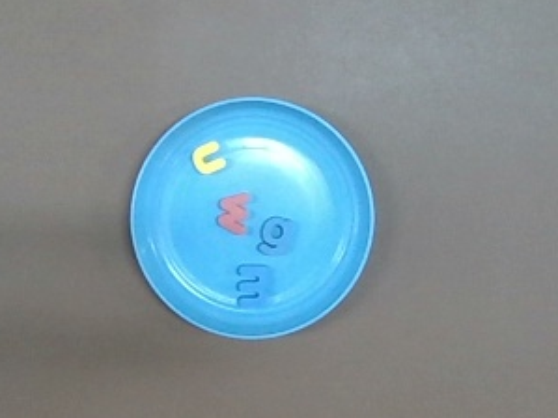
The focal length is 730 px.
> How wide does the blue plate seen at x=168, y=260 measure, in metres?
around 0.198 metres
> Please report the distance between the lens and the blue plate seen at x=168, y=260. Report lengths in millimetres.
around 606 millimetres
